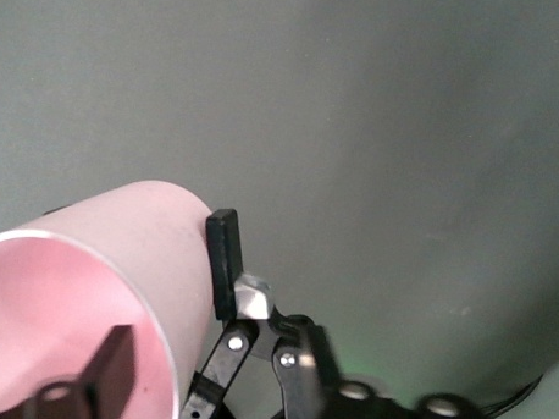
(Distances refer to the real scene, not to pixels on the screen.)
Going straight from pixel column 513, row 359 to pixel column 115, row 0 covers seven hundred sixty-two millimetres.
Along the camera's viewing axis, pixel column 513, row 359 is seven hundred seventy-six millimetres out.
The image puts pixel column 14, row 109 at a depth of five hundred two millimetres.
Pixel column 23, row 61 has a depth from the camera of four hundred seventy-eight millimetres.
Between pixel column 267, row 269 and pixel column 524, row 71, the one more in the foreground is pixel column 524, row 71.
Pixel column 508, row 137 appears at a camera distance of five hundred eighty-one millimetres.
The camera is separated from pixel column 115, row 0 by four hundred fifty-nine millimetres.
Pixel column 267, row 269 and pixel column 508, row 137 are three hundred thirty-nine millimetres apart.
